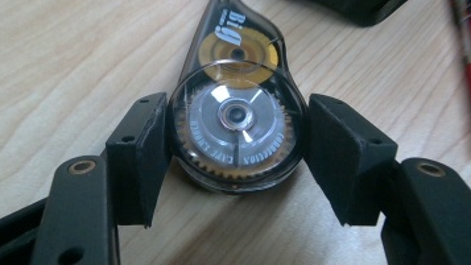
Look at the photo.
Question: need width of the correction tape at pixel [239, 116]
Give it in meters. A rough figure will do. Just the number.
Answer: 0.04

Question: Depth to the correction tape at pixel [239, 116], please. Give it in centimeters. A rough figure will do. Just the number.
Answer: 9

